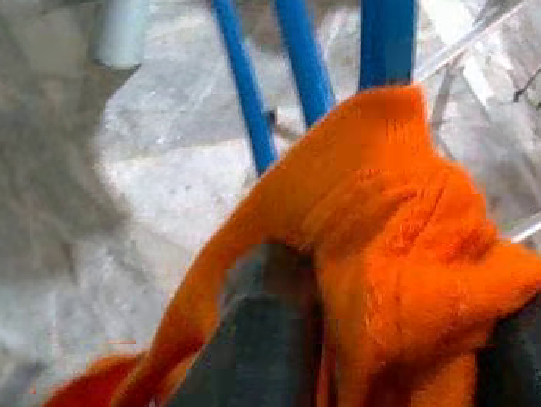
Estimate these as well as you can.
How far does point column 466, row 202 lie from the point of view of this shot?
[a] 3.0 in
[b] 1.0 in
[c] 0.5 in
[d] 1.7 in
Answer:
a
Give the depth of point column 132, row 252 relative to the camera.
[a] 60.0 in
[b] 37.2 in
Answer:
b
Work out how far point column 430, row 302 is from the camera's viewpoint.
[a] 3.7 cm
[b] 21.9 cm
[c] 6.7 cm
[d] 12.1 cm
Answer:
c
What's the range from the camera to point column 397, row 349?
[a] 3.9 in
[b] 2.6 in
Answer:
b
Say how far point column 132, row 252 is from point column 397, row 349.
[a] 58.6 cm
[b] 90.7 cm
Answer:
b
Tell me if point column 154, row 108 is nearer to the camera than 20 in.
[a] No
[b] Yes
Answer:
a
